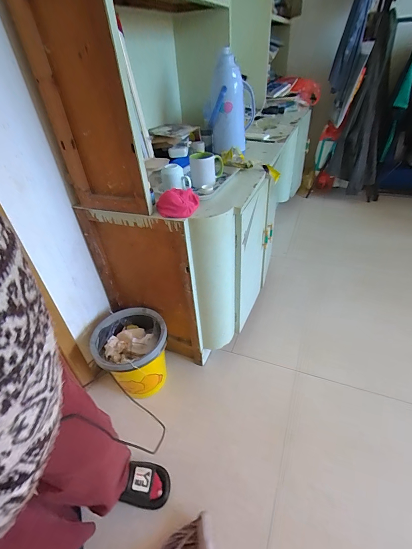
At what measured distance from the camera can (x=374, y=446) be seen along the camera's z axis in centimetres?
92.5

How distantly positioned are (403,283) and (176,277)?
1.378 metres

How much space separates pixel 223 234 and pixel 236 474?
762 millimetres

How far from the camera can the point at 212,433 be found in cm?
99.5

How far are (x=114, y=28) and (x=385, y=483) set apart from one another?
4.430ft

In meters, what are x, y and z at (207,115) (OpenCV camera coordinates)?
(0.006, -0.638, 1.131)

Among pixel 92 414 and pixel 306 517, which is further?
pixel 306 517

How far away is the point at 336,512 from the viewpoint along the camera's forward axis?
0.803 metres

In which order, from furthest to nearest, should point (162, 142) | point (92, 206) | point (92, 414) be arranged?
point (162, 142) > point (92, 206) > point (92, 414)

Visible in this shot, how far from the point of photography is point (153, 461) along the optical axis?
909 mm

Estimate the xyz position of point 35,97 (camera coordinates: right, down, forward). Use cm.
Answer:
(-42.6, -44.2, 70.5)

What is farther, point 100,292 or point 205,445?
point 100,292

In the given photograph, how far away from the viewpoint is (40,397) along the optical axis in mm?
219

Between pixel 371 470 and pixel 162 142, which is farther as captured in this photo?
pixel 162 142

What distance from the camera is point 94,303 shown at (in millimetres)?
1117

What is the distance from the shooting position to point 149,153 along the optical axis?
1045 millimetres

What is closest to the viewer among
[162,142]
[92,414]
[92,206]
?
[92,414]

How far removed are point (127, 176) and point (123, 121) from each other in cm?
14.0

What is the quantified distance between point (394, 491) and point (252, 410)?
45.9 centimetres

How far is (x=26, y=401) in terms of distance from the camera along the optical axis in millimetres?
203

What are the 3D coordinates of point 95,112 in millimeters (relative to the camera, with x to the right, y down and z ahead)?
(-269, -395, 688)

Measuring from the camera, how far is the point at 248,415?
3.410 ft

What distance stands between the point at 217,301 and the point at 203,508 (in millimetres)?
616
